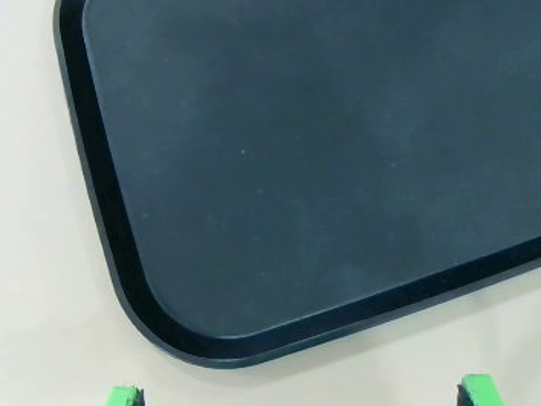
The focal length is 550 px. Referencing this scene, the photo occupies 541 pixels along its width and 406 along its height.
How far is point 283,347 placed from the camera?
0.260 meters

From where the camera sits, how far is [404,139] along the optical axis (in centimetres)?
28.1

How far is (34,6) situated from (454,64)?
0.257 metres

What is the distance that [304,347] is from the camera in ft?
0.852

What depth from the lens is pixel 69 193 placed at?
29.6 centimetres

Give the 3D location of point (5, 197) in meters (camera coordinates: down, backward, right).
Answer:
(-0.005, -0.299, -0.155)

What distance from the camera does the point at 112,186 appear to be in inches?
11.26

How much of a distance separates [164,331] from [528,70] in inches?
9.51

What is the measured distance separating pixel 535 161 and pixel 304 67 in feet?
0.440

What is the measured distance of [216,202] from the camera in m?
0.284

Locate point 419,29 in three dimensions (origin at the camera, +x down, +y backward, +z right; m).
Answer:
(-0.097, -0.290, 0.081)

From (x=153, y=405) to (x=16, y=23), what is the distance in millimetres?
247

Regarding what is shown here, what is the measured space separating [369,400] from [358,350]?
27mm

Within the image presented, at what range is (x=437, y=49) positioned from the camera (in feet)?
0.942

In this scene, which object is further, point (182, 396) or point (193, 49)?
point (193, 49)

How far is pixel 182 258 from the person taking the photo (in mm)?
281

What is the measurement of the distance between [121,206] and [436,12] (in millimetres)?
203

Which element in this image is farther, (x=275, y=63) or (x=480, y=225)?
(x=275, y=63)

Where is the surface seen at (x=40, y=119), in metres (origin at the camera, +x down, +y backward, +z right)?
(-0.050, -0.304, -0.135)

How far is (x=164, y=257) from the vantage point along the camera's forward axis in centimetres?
28.2

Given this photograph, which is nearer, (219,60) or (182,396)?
(182,396)
